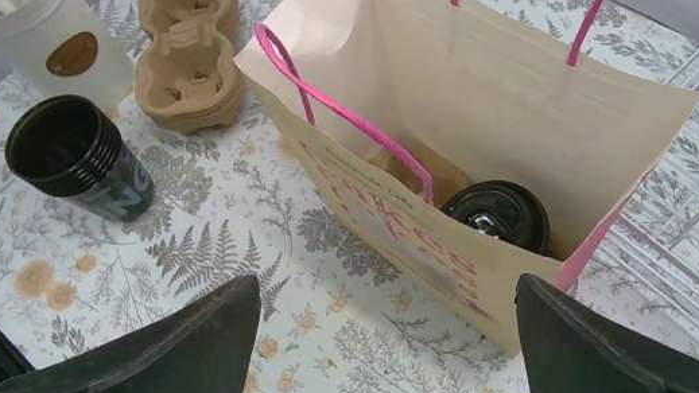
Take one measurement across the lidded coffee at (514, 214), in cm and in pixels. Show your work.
Physical size ≈ 7.2 cm
Edge pixels: (458, 192), (548, 227)
Size in the image = √((548 − 458)² + (227 − 192)²) = 97 px
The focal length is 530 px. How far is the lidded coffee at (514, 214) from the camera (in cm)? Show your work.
Distance = focal length × physical size ÷ size in the image = 530 × 7.2 ÷ 97 = 39.3 cm
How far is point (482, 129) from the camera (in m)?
0.395
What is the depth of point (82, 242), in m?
0.556
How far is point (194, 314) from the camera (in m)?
0.110
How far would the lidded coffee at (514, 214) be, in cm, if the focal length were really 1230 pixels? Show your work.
Distance = focal length × physical size ÷ size in the image = 1230 × 7.2 ÷ 97 = 91.3 cm
